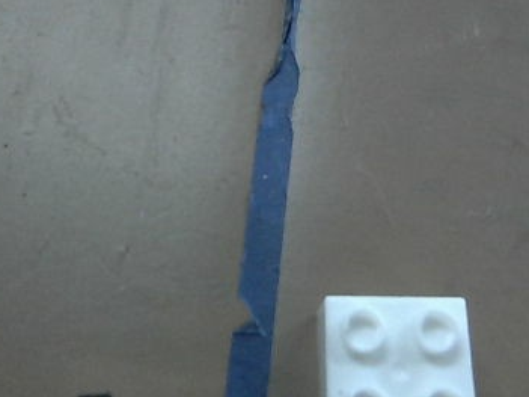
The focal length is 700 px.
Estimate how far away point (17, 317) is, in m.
0.17
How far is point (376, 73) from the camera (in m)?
0.20
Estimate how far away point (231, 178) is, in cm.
18.7
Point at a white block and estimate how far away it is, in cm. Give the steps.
Pixel: (397, 361)
Endpoints: (321, 374), (472, 374)
Size in the image = 472 - 321 = 151 px
Physical size ≈ 3.2 cm
Depth = focal length * physical size / size in the image = 700 * 3.2 / 151 = 14.8 cm
